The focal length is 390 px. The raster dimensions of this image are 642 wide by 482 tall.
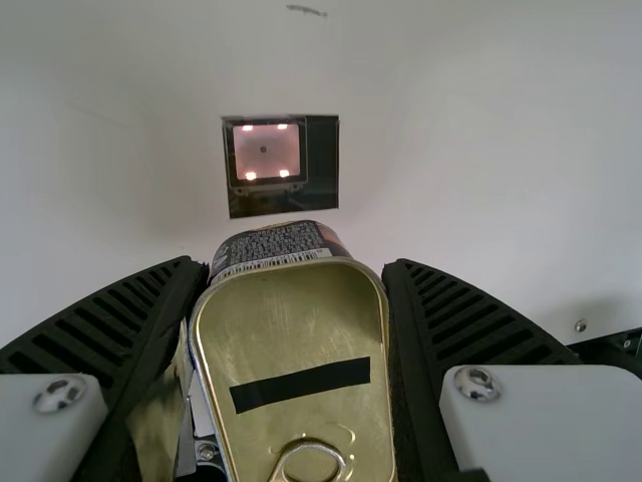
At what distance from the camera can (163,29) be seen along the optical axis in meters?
0.198

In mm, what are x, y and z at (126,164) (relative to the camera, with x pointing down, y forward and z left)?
(-39, 213, 106)

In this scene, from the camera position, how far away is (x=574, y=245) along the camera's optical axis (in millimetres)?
337

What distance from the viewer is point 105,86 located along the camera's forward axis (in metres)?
0.199

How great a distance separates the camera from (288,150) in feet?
0.779

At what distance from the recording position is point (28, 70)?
188 millimetres

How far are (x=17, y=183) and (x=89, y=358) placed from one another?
0.173 meters

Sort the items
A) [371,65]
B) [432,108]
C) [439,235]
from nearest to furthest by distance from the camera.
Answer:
[371,65] < [432,108] < [439,235]

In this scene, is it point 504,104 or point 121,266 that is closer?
point 121,266

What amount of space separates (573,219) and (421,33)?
20.6 cm

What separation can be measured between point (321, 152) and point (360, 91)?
0.044m

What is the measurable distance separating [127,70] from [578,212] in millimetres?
346

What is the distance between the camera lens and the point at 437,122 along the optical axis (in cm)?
26.1

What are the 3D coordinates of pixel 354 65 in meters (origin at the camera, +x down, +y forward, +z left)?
(-0.101, 0.233, -0.020)

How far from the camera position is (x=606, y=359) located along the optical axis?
38.7 cm

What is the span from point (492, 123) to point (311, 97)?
0.133m

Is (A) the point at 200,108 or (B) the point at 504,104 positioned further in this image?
(B) the point at 504,104

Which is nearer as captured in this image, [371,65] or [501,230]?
[371,65]

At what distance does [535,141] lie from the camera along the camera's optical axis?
0.949ft

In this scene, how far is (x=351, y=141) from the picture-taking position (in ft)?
0.812

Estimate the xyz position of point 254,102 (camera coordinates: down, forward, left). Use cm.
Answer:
(-7.5, 22.3, 3.8)

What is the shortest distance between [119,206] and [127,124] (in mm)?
46

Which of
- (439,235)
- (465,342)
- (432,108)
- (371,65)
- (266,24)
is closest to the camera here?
(465,342)
